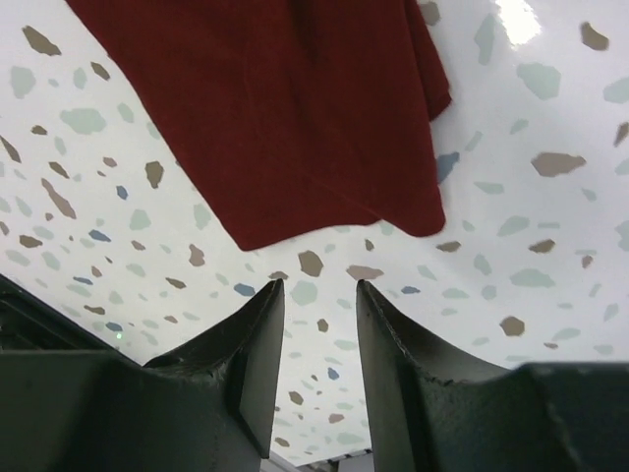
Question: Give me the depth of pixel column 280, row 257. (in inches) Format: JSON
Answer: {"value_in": 9.8}

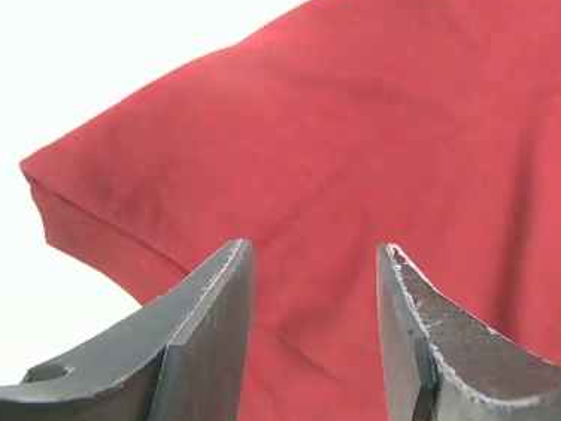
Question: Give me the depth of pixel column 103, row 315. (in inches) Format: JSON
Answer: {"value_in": 11.3}

